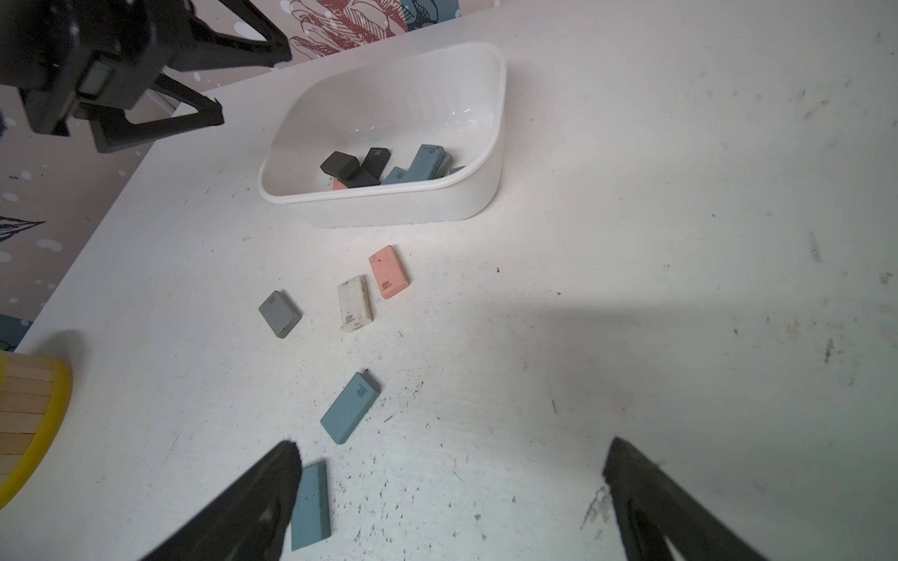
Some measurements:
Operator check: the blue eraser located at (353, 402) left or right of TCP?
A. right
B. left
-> B.
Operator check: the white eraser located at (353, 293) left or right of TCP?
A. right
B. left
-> B.
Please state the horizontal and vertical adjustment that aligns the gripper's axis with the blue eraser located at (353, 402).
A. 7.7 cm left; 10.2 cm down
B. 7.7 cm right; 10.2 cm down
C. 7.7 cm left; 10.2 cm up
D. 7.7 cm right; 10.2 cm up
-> A.
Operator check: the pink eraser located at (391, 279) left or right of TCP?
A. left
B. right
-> A.
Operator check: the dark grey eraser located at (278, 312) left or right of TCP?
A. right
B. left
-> B.
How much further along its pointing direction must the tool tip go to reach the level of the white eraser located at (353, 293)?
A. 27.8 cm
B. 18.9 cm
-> B.
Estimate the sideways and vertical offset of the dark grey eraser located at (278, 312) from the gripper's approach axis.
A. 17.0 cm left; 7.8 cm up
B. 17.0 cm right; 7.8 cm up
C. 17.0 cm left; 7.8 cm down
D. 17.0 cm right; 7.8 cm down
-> C.
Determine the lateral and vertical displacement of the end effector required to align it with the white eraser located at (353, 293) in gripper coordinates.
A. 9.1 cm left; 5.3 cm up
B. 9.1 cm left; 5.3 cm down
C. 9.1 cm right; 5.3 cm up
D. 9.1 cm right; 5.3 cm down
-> B.
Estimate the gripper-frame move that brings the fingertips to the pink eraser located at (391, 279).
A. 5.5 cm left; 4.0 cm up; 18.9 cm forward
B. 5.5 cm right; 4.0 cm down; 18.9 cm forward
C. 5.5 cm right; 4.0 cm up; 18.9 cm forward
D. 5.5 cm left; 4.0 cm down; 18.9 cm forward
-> D.
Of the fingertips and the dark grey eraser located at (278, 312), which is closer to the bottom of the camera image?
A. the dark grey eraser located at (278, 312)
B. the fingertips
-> B.
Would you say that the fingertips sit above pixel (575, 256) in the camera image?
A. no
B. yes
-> A.
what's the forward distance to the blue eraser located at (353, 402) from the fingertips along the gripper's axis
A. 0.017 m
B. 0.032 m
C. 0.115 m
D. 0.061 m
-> C.
